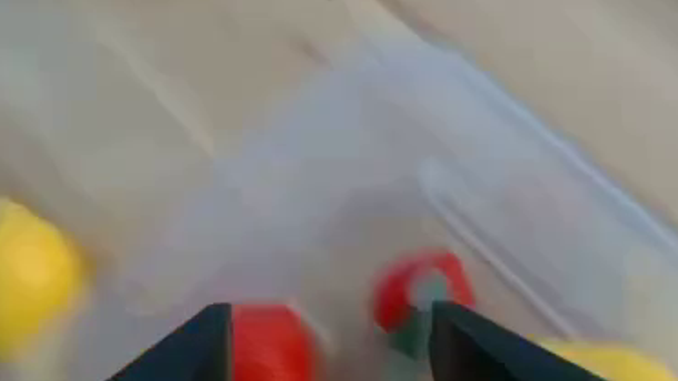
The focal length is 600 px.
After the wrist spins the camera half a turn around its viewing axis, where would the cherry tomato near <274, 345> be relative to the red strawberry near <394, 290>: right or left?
Right
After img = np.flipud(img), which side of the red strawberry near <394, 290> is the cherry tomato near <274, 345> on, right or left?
Left
